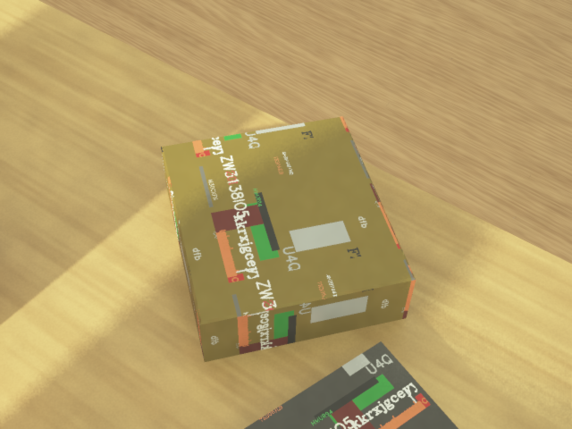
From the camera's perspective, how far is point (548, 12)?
4.810ft

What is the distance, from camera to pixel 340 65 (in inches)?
53.29

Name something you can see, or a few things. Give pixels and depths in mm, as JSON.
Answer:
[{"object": "box", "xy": [282, 238], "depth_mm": 289}]

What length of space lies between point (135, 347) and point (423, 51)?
3.886 feet

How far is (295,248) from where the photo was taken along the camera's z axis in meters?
0.29

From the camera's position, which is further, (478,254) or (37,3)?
(37,3)

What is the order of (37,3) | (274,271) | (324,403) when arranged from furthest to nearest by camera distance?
(37,3) > (274,271) > (324,403)

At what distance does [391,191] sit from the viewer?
0.34m

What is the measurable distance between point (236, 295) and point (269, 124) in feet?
0.39

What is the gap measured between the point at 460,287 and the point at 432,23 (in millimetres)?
1207

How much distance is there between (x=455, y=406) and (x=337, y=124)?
125 mm

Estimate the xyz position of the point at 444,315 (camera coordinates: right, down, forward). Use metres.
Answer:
(0.062, 0.039, 0.301)

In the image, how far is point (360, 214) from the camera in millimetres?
297

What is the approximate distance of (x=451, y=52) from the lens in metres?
1.38

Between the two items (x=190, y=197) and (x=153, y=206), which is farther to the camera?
(x=153, y=206)

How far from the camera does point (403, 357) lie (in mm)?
289

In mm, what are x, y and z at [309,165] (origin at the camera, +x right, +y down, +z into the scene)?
(10, -20, 314)

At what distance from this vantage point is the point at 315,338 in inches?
11.55
